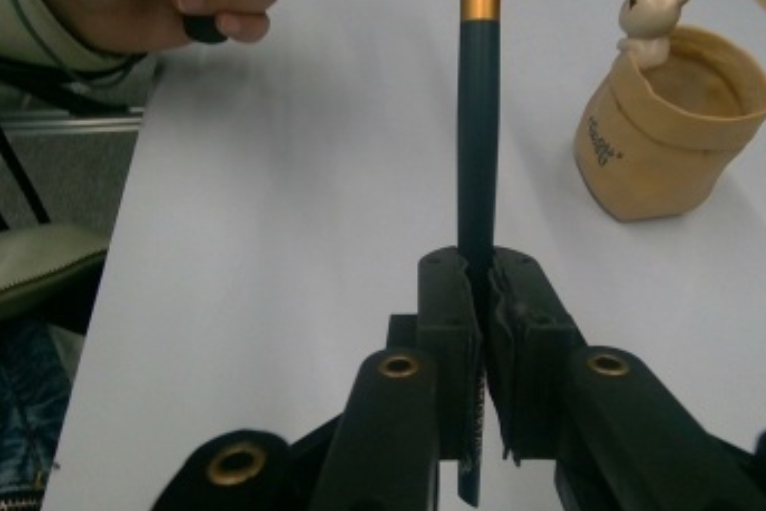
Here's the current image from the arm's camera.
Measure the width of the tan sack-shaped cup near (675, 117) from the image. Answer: About 7.2 cm.
